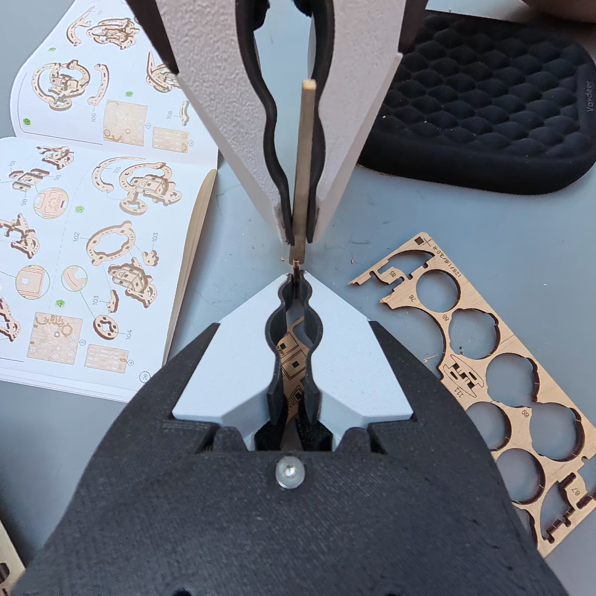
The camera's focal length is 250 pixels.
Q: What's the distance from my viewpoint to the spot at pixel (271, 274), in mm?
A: Somewhere near 157 mm.
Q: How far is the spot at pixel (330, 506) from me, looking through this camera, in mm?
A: 45 mm from the camera.
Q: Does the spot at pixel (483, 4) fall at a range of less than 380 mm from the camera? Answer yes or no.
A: yes
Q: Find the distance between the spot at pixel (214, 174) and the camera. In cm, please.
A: Estimated at 16.7 cm.
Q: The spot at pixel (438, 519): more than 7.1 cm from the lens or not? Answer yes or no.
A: no
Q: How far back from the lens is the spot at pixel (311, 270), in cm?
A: That's 15.8 cm.
